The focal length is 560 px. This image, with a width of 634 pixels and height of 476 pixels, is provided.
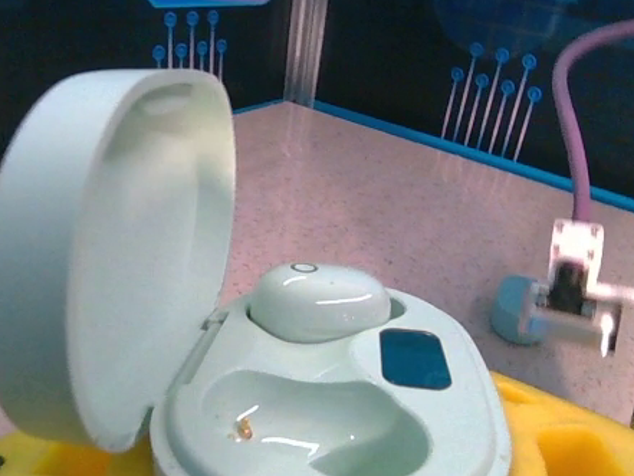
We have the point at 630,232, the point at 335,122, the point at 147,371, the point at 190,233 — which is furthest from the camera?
the point at 335,122

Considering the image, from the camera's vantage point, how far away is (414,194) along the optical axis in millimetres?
604

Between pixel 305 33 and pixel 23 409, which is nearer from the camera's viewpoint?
pixel 23 409

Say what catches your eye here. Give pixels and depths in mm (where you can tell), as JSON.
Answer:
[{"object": "white charging case", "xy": [341, 429], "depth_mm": 62}, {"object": "teal case", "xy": [511, 309]}]

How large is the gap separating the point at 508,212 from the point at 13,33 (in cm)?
52.8

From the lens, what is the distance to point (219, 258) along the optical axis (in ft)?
0.314

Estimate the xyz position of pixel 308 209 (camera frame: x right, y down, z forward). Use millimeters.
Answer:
(-8, -28, 540)

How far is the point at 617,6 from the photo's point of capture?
2.092 feet

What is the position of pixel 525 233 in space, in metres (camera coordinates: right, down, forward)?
(0.208, -0.005, 0.555)

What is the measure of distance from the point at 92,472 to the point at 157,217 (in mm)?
32

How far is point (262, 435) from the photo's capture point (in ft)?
0.197

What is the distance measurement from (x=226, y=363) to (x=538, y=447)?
0.122ft

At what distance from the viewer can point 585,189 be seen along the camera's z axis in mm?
243

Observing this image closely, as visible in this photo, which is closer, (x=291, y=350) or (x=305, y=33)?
(x=291, y=350)

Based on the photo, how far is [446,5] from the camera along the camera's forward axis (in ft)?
2.454

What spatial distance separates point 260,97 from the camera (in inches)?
34.08

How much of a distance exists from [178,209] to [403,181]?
1.853 feet

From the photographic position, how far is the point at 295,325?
0.247ft
